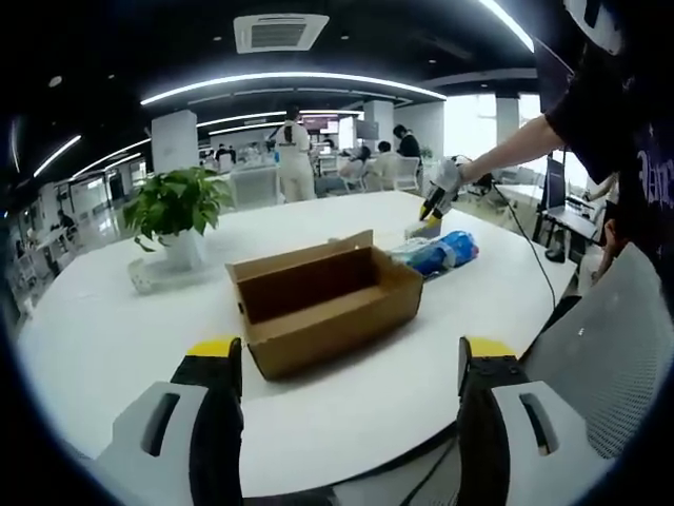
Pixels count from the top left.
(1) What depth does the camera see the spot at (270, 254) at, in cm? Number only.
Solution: 63.7
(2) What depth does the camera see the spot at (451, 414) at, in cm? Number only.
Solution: 20.7
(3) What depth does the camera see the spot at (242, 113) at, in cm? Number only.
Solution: 506.7
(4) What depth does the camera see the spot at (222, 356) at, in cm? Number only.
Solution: 8.1
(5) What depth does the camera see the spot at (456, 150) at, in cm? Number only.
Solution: 497.5
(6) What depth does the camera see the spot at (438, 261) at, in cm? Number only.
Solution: 52.1
